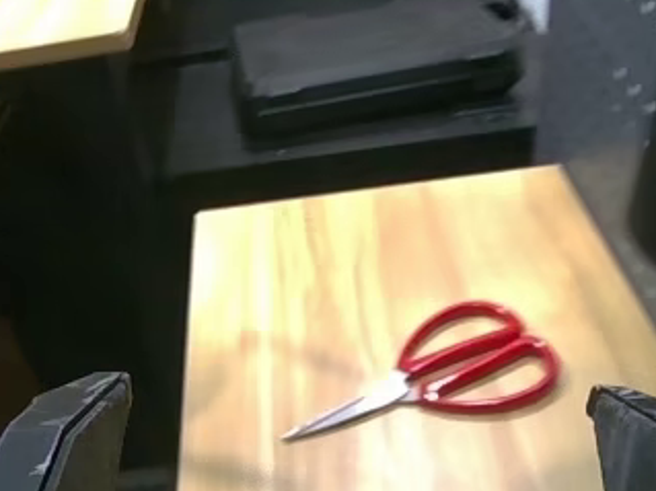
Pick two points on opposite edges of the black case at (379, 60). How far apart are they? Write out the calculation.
True size ≈ 33.1 cm
Opposite edges: (235, 84), (520, 37)
Size in the image = √((520 - 235)² + (84 - 37)²) = 289 px
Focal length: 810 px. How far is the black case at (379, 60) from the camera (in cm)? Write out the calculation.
Depth = focal length × true size / size in the image = 810 × 33.1 / 289 = 92.8 cm
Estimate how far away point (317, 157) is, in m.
0.89
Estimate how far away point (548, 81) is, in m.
0.64
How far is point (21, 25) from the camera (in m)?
0.68
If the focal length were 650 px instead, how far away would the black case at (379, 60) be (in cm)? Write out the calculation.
Depth = focal length × true size / size in the image = 650 × 33.1 / 289 = 74.4 cm
